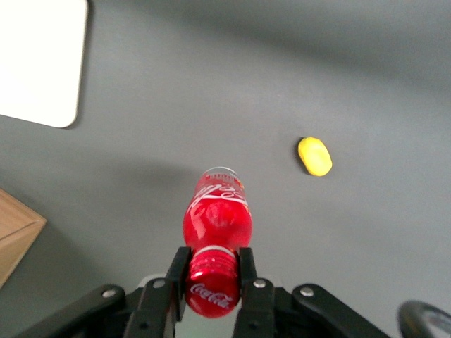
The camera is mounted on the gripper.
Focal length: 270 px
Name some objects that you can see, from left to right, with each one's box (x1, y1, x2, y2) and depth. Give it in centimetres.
1. wooden block: [0, 189, 47, 288], 53.4 cm
2. white rectangular board: [0, 0, 88, 127], 51.7 cm
3. yellow oval object: [298, 137, 333, 176], 51.7 cm

